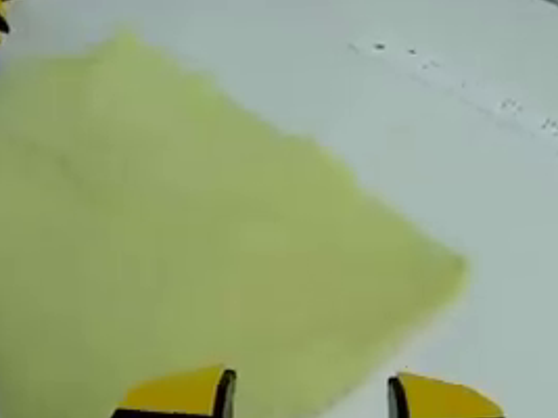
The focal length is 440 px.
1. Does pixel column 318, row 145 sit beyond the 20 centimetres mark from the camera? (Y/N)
Y.
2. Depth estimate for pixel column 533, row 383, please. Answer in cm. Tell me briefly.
It's about 17.0 centimetres away.
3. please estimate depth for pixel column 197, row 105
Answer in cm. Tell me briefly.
Estimated at 31.1 centimetres.
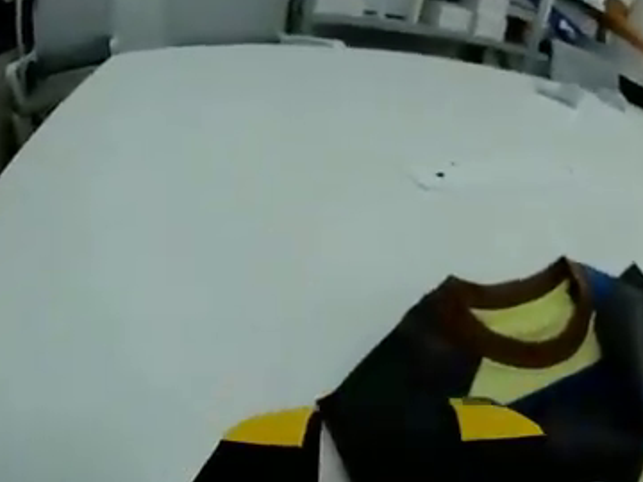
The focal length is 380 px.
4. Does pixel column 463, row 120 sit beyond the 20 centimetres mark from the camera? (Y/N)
Y.
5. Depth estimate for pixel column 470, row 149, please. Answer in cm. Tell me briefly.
It's about 43.3 centimetres away.
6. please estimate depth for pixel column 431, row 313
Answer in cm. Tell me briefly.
Estimated at 20.1 centimetres.
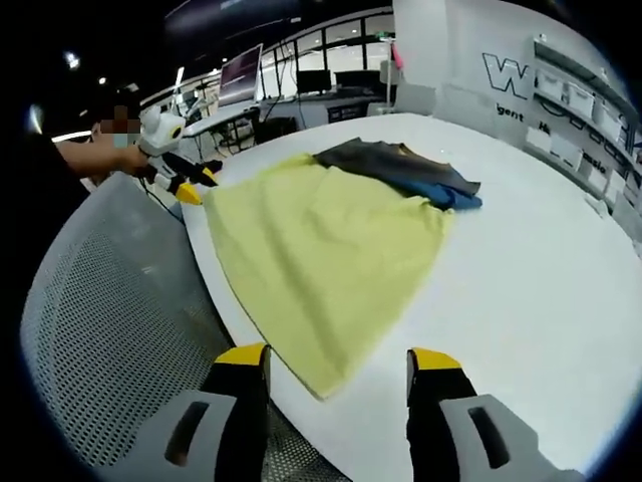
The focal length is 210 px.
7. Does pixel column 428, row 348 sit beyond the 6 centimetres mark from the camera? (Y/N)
Y.
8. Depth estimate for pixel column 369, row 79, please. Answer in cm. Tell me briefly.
It's about 247.8 centimetres away.
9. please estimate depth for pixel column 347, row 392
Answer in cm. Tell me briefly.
Estimated at 12.7 centimetres.
